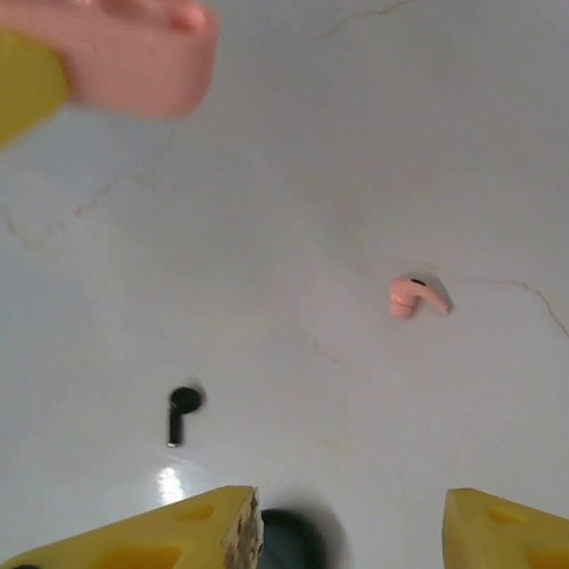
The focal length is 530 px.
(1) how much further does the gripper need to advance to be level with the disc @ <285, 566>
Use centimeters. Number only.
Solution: 9.3
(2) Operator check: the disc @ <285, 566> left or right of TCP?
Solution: left
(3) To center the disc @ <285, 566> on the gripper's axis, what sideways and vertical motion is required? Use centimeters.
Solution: 2.8 left, 13.1 down
